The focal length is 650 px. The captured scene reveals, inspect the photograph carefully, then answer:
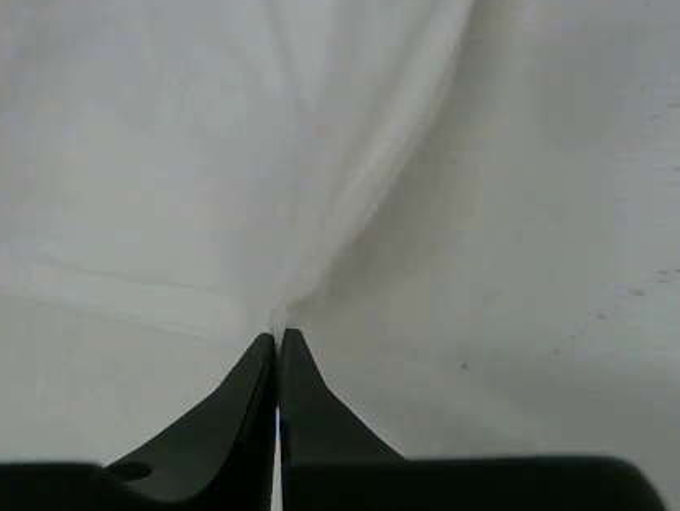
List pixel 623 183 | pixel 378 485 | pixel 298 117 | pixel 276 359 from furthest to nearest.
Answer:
pixel 298 117, pixel 623 183, pixel 276 359, pixel 378 485

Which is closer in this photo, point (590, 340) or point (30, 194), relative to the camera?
point (590, 340)

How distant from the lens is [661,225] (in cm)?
18.8

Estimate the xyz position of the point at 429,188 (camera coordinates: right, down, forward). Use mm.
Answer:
(30, -23, 225)

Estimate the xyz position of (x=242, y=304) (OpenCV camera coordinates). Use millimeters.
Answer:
(-40, 20, 264)

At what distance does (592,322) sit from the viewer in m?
0.196

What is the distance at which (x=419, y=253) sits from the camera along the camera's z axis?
0.225 metres

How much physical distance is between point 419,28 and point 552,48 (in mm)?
48

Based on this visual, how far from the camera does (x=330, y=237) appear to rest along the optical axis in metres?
0.242

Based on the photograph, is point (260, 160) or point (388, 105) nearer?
point (388, 105)

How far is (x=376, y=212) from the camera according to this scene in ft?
0.769

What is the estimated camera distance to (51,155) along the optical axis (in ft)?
1.115

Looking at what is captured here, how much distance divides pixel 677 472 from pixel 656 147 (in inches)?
3.59

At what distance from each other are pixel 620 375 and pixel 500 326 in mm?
37

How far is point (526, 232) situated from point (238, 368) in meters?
0.122

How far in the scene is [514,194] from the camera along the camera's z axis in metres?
0.210

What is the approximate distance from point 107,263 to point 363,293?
0.144 metres

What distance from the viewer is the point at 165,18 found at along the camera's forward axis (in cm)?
29.8

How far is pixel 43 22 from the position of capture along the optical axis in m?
0.351

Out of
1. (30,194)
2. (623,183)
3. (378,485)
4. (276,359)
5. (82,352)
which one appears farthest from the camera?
(30,194)

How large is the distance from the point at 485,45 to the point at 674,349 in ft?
0.363

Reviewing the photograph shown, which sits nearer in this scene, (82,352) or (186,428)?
(186,428)

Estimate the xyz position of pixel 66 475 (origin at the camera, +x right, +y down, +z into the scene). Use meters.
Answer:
(-0.014, 0.011, 0.032)
